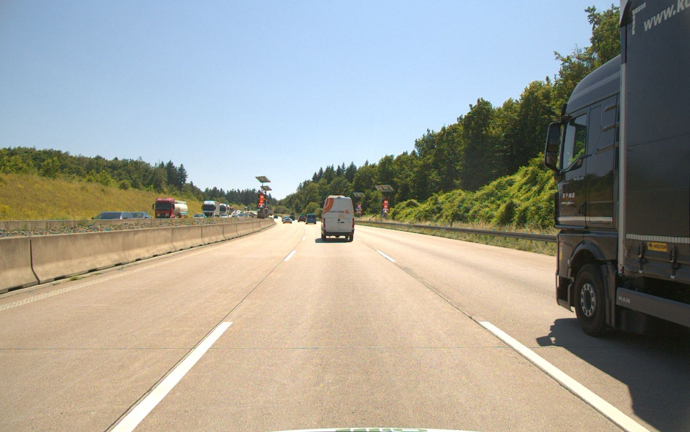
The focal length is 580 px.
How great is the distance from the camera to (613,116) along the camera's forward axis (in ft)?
24.1

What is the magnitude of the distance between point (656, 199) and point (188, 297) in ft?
26.7

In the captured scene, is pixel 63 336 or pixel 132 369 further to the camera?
pixel 63 336

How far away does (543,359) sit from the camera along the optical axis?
20.7ft

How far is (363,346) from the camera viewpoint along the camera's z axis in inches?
271

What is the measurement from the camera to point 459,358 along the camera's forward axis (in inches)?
249

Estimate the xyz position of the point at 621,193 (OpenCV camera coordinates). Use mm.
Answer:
(3218, -217, 6901)

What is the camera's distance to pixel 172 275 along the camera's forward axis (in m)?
15.0

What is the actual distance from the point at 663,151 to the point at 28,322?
8576 millimetres

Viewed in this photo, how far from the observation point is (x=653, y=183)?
246 inches

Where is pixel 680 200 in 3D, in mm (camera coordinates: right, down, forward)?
(3188, -112, 5612)

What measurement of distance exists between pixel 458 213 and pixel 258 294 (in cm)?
4524

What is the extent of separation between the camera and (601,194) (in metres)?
7.51

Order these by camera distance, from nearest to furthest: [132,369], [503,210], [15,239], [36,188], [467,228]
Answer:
1. [132,369]
2. [15,239]
3. [503,210]
4. [467,228]
5. [36,188]

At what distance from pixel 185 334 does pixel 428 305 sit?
4.26 meters

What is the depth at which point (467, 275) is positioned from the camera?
50.3 ft

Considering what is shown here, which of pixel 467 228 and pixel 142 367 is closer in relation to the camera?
pixel 142 367

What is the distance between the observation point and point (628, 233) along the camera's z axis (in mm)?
6762

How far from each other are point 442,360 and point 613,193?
2918 mm

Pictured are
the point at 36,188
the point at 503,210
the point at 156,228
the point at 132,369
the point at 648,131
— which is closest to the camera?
the point at 132,369

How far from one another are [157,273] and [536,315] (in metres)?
10.5

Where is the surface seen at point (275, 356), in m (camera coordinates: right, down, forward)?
(-0.83, 1.52, 6.44)

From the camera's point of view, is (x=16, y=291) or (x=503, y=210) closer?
(x=16, y=291)
